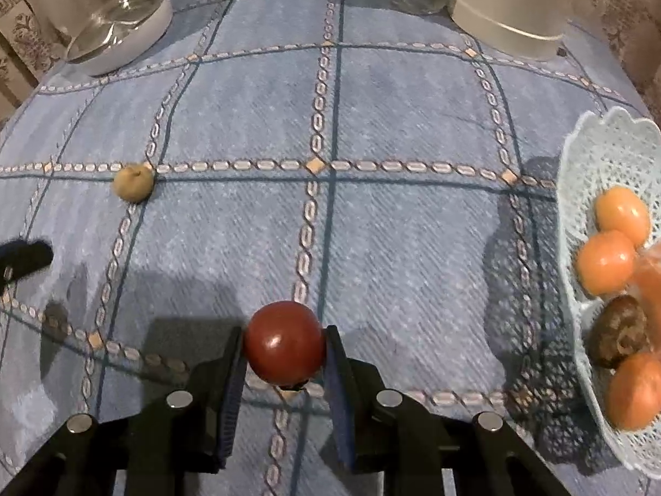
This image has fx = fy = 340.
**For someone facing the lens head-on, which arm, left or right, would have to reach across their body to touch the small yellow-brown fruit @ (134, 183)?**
left

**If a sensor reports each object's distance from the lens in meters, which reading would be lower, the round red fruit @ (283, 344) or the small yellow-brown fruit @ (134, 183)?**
the round red fruit

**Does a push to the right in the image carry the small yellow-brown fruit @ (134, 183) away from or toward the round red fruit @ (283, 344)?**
toward

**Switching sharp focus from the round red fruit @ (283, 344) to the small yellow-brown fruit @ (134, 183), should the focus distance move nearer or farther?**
farther

